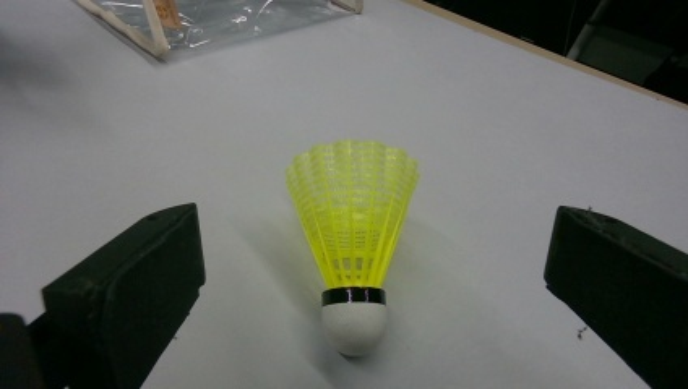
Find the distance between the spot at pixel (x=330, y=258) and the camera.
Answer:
About 0.145 m
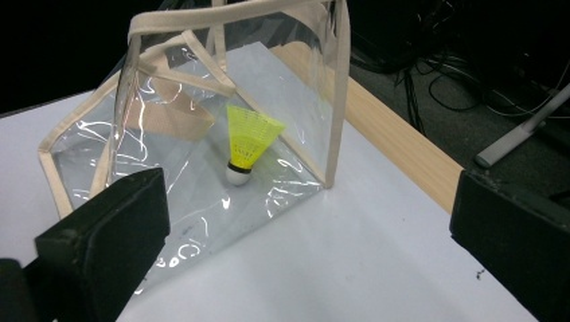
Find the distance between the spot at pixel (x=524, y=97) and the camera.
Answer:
About 1.514 m
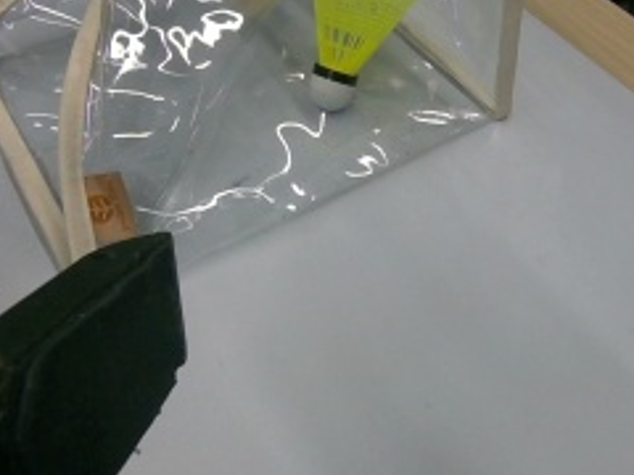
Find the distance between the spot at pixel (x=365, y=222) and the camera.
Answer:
About 0.296 m
